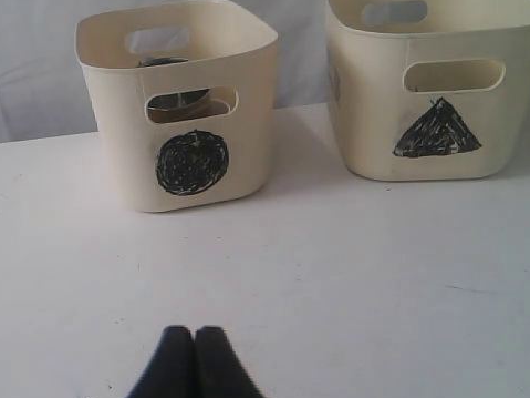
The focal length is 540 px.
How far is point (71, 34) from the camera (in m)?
0.720
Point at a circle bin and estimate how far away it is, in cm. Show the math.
Position in the image: (177, 161)
Opposite edges: (96, 117), (273, 91)
Size in pixels = sqrt((273 - 96)^2 + (117 - 91)^2) = 179 px
Physical size: about 15.8 cm
Distance = focal length * physical size / size in pixels = 540 * 15.8 / 179 = 47.7 cm
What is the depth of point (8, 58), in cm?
72.9
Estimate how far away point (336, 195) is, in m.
0.524
